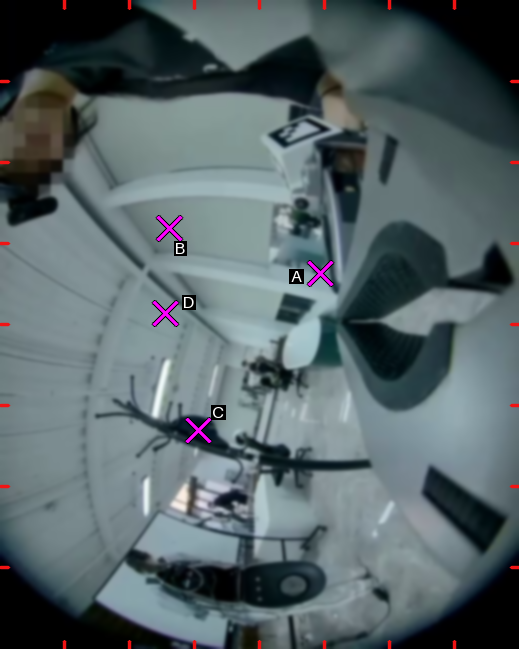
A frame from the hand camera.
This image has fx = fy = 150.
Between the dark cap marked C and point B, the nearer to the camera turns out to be the dark cap marked C.
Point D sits 2.6 meters from the camera.
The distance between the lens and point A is 1.8 meters.
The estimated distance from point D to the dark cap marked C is 2.6 meters.
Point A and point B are 1.7 meters apart.
